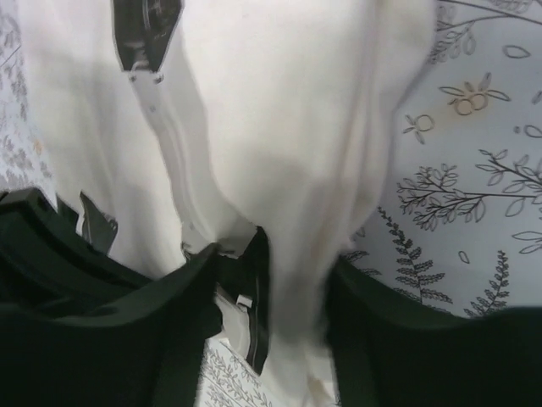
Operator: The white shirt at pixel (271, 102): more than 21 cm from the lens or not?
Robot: No.
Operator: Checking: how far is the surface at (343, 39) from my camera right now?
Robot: 9.9 cm.
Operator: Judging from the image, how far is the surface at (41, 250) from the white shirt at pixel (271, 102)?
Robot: 11.1 cm.
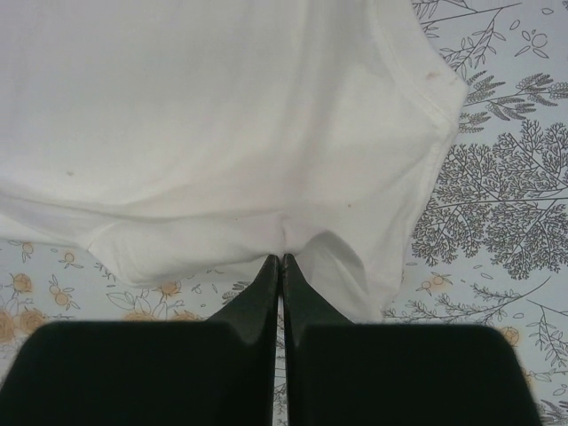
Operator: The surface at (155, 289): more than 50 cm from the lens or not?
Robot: No.
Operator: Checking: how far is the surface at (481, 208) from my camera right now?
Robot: 23.6 cm.
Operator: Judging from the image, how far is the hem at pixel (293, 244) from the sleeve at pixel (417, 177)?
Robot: 9.5 cm.
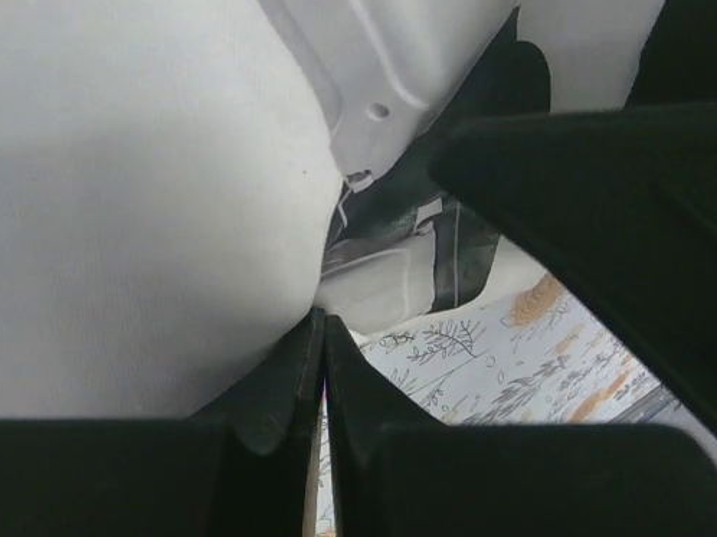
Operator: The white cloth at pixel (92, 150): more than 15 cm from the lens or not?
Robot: No.
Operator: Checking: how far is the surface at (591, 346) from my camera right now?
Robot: 35.6 cm.
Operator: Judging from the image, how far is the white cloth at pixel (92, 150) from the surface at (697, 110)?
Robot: 9.5 cm.
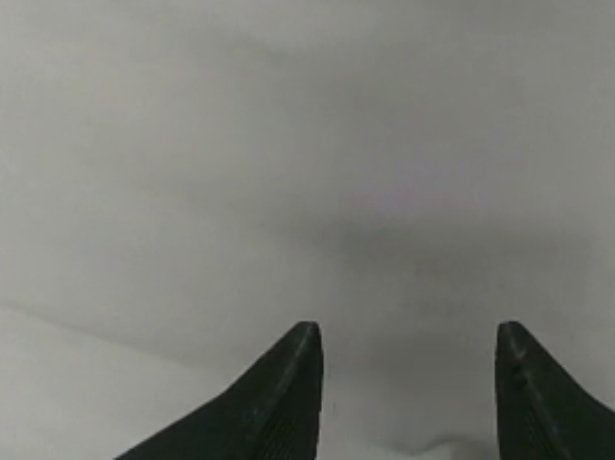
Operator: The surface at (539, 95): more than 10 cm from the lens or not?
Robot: Yes.
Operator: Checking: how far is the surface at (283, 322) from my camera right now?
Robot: 18.3 cm.
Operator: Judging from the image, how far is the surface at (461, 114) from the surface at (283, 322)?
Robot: 5.6 cm.
